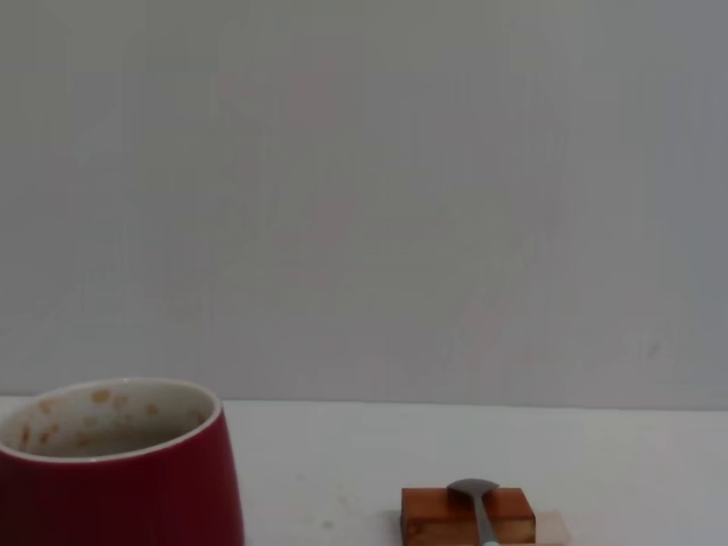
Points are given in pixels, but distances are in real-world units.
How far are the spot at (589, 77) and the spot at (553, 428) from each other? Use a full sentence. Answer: distance from the spot at (589, 77) to the spot at (553, 428) is roughly 23.3 cm
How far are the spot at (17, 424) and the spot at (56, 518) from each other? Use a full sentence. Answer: distance from the spot at (17, 424) to the spot at (56, 518) is roughly 5.1 cm
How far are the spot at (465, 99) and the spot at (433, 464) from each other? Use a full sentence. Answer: distance from the spot at (465, 99) to the spot at (433, 464) is roughly 23.3 cm
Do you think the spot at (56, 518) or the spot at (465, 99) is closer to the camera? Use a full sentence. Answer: When the spot at (56, 518) and the spot at (465, 99) are compared by distance to the camera, the closer is the spot at (56, 518).
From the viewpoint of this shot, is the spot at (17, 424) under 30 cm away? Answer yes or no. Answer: yes
